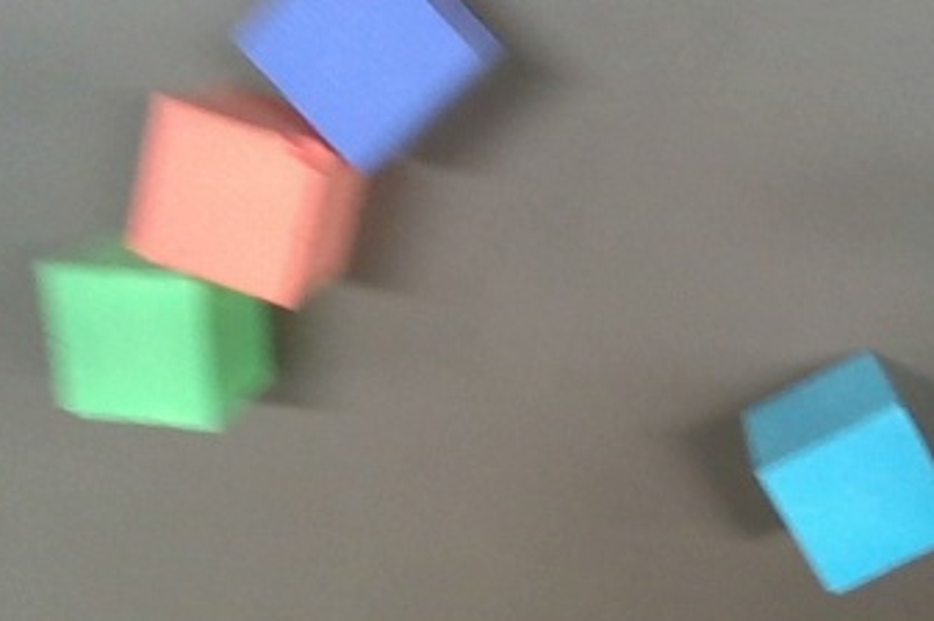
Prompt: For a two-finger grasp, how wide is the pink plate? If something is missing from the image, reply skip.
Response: skip

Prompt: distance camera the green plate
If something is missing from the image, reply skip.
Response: skip

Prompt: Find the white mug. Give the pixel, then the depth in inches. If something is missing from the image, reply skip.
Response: skip

